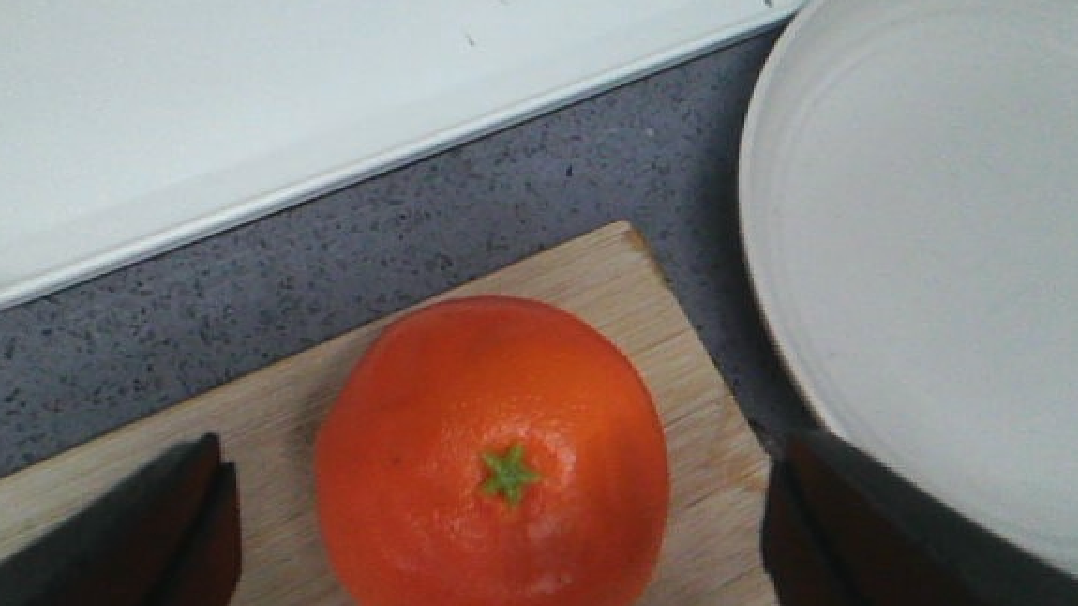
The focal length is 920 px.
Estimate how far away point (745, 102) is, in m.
0.281
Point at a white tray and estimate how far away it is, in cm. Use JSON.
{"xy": [160, 59], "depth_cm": 25.6}
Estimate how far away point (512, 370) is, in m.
0.167
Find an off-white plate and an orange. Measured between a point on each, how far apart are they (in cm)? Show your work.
Off-white plate: at (919, 186), depth ≈ 27.7 cm
Orange: at (490, 462), depth ≈ 16.0 cm
Difference in the image plane ≈ 14.0 cm
Depth difference = 27.7 − 16.0 = 11.7 cm
Distance = √(difference in the image plane² + depth difference²) = √(14.0² + 11.7²) = 18.2 cm
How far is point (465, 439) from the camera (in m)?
0.161
